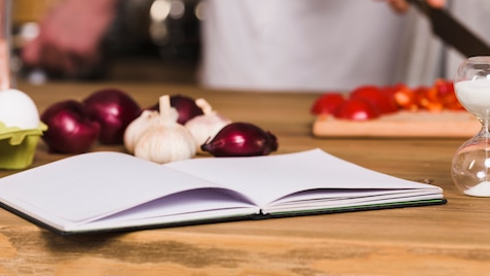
Operator: The white egg at (12, 109) or the kitchen knife: which one is farther away from the camera?
Robot: Depth comparison of the white egg at (12, 109) and the kitchen knife: the farther is the kitchen knife.
Operator: How far is the open notebook from where the picture was taken?
Robot: The open notebook sits 1001 millimetres from the camera.
Operator: longest dimension the red onion at (241, 141)
Robot: The maximum extent of the red onion at (241, 141) is roughly 59 millimetres.
